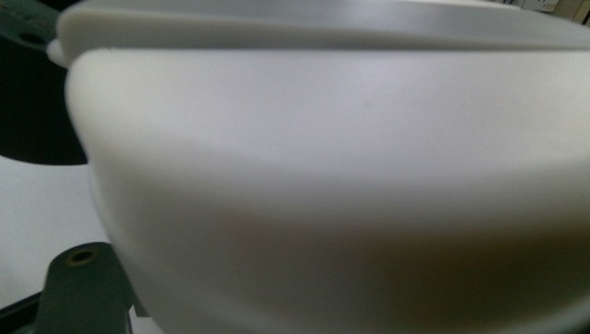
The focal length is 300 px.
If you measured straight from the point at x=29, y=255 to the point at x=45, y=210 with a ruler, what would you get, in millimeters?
approx. 32 millimeters
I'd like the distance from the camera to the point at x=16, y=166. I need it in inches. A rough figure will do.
approx. 8 inches
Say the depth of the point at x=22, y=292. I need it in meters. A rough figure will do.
approx. 0.13 meters
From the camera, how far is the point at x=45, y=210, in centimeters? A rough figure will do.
approx. 17 centimeters
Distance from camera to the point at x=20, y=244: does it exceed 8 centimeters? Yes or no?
yes
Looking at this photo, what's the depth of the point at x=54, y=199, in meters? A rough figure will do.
approx. 0.18 meters
